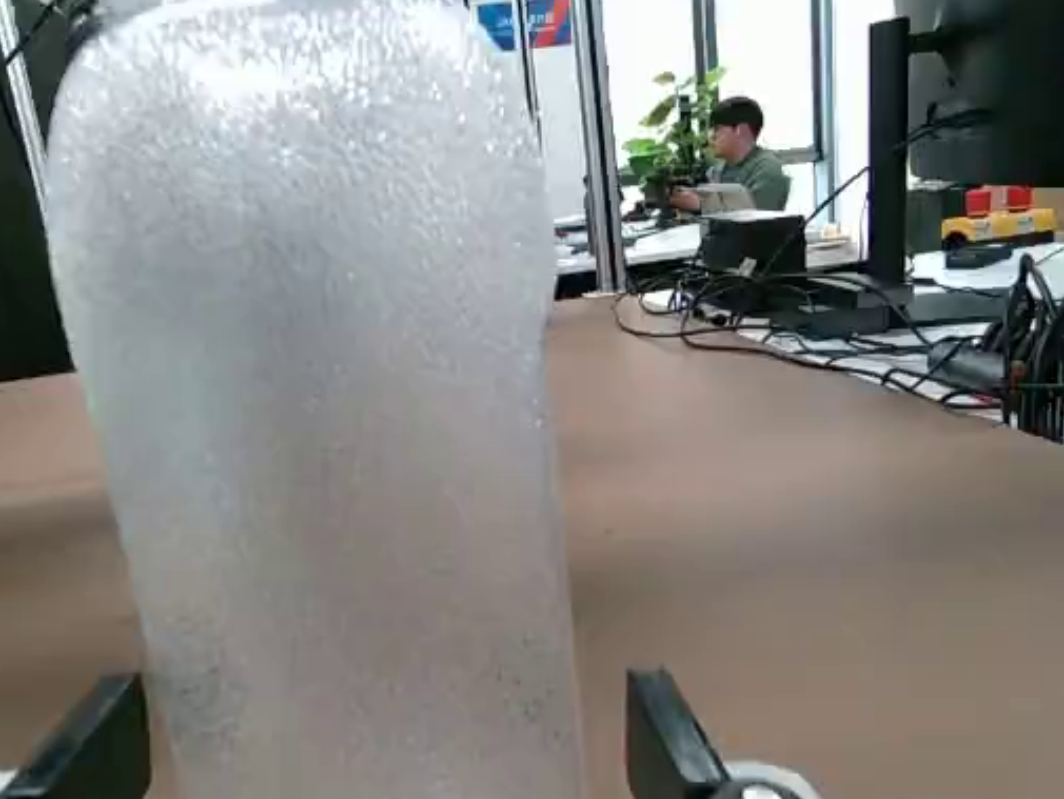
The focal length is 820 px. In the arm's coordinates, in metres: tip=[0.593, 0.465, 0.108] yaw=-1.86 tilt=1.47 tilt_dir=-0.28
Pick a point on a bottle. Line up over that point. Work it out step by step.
Bottle: pixel (302, 230)
Going straight down, the gripper lands: below the image
Offset right in the image ≈ -0.001 m
Offset up in the image ≈ -0.026 m, after correcting for the viewing angle (in raw pixels, the point is above the landing spot)
Image right, in the arm's axes = (cos(yaw), sin(yaw)) = (cos(-1.86), sin(-1.86)) = (-0.285, -0.958)
Image up, in the arm's axes = (-sin(yaw), cos(yaw)) = (0.958, -0.285)
Move = offset right * image right + offset up * image up = -0.001 * (-0.285, -0.958) + (-0.026) * (0.958, -0.285) = (-0.025, 0.008) m
New position = tip + move = (0.593, 0.465) + (-0.025, 0.008) = (0.568, 0.473) m
Distance to move = sqrt((-0.025)^2 + 0.008^2) = 0.026 m
Lined up before moving (within 0.02 m)? 0.026 >= 0.02, so no
